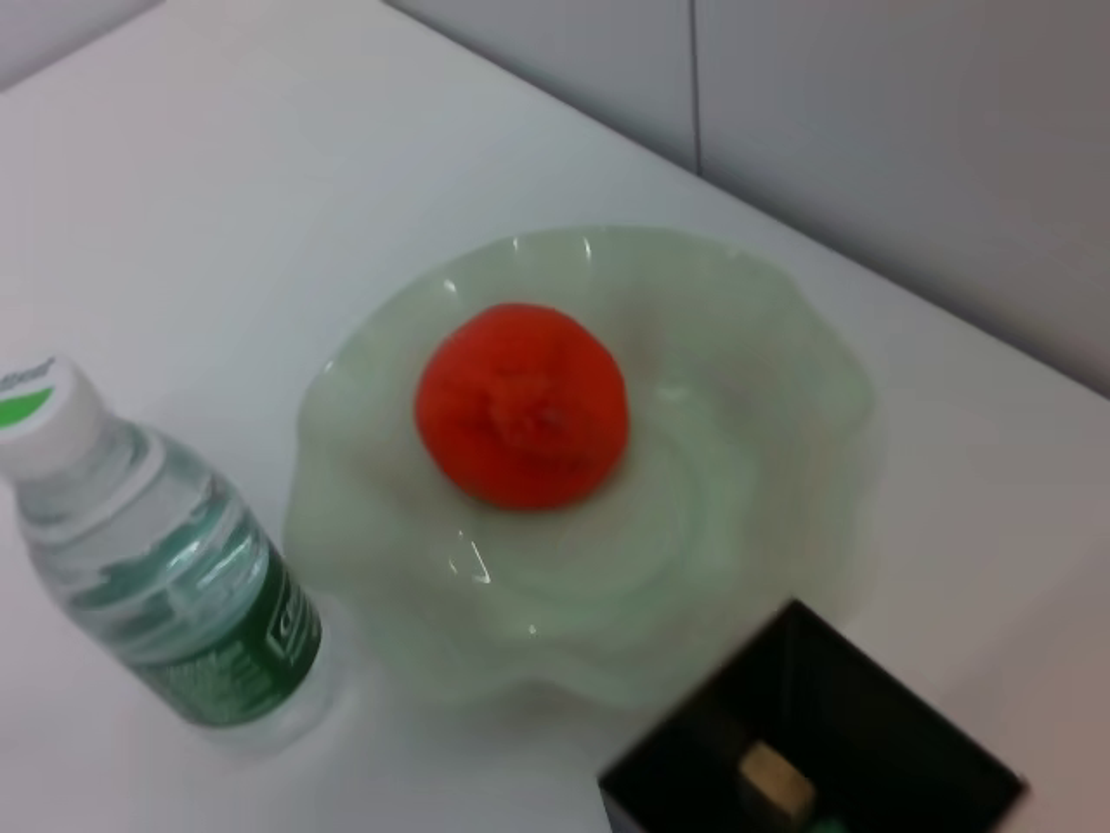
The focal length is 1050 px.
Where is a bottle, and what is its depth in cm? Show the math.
Position in the image: (148, 547)
Edge pixels: (85, 632), (221, 476)
Apparent size = √((221 - 85)² + (632 - 476)²) = 207 px
Physical size ≈ 5.9 cm
Depth = focal length × physical size / apparent size = 1050 × 5.9 / 207 = 29.9 cm
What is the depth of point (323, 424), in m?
0.411
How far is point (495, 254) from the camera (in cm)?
44.4
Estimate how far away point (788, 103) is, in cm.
47.3
